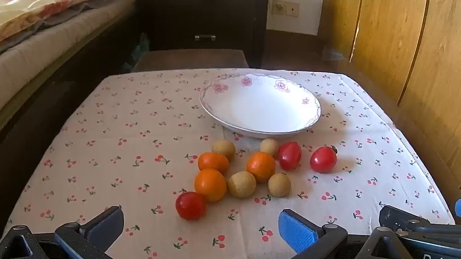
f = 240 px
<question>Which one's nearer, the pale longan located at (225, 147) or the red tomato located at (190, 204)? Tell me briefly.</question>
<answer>the red tomato</answer>
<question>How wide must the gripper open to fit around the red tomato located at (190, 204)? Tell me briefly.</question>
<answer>The red tomato located at (190, 204): about 3.0 cm.</answer>
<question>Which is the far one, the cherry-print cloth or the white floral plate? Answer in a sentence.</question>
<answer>I think the white floral plate.</answer>
